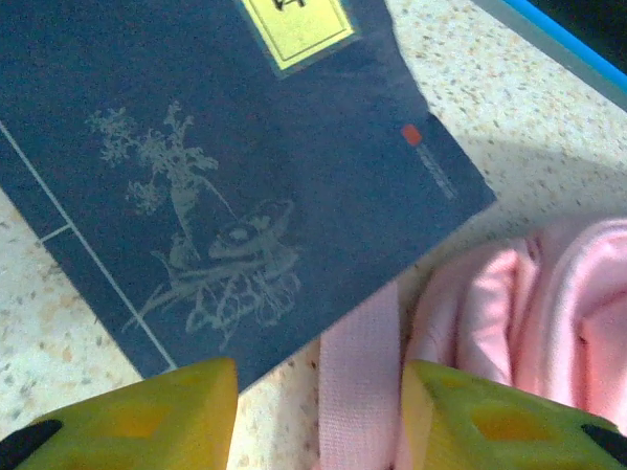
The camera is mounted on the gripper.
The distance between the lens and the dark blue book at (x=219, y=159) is 12.7 centimetres.
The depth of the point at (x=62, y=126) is 10.9 centimetres.
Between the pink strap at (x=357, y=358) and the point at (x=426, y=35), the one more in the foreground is the pink strap at (x=357, y=358).
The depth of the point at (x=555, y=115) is 22.0 centimetres.
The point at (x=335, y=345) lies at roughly 13.2 centimetres from the camera.
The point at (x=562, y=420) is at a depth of 6.4 centimetres.
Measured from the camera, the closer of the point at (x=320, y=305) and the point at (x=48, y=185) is the point at (x=48, y=185).
